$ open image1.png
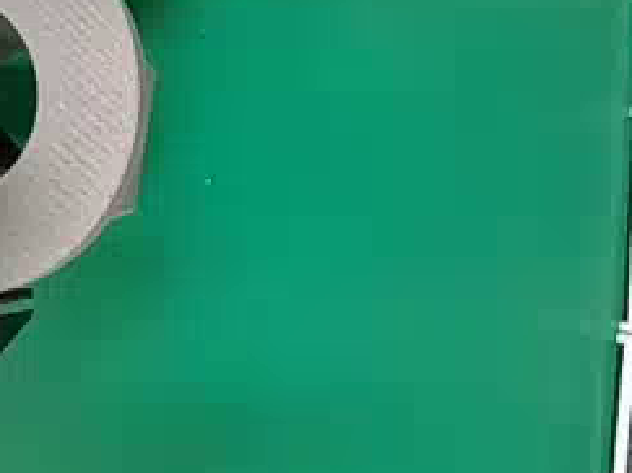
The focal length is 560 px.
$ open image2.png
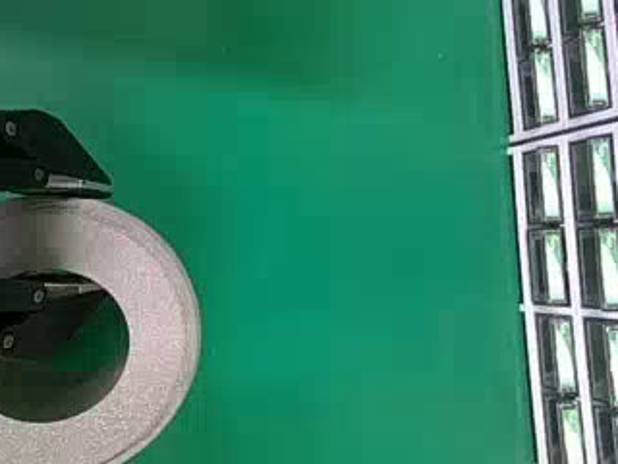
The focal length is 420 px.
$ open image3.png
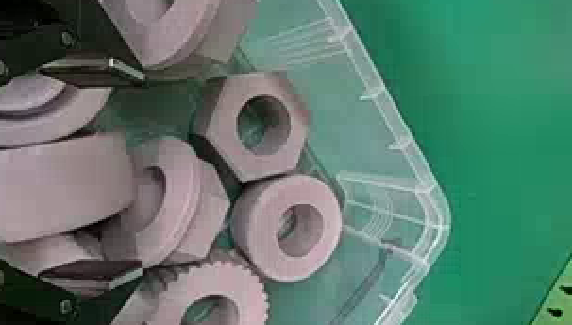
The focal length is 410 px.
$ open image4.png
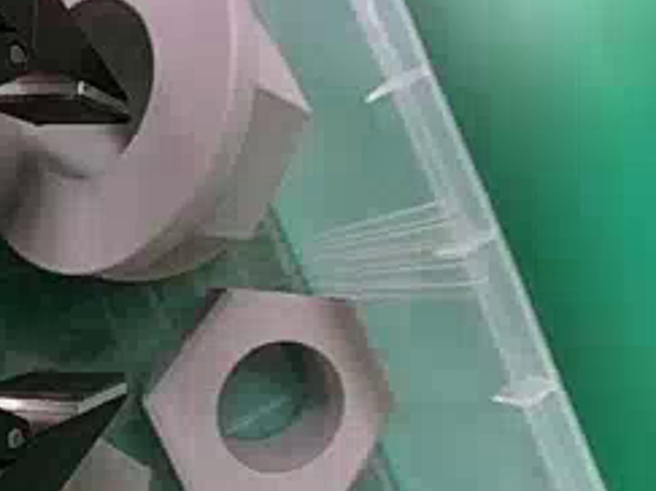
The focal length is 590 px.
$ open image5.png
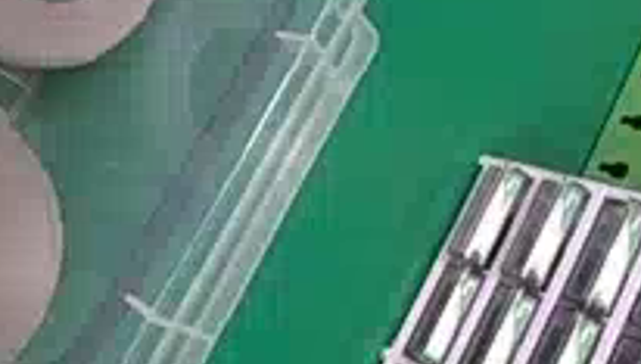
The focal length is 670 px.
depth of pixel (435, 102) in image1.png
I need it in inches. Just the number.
13.4
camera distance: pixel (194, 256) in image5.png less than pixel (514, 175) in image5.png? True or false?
True
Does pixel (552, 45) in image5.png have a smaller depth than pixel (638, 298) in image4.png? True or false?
False
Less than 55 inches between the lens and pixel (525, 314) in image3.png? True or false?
True
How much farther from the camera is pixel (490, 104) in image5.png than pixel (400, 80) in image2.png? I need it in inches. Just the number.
6.2
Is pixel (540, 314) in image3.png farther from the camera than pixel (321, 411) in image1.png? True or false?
True
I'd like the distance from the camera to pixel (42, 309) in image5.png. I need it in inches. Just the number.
8.0
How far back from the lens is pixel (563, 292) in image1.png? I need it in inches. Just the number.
16.2
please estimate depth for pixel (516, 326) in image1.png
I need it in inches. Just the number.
15.4
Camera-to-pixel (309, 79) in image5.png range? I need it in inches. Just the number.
8.2
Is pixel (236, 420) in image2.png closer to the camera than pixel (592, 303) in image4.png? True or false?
True
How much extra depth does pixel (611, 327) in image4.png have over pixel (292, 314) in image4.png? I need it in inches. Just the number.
4.9
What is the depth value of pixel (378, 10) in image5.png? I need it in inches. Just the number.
16.4
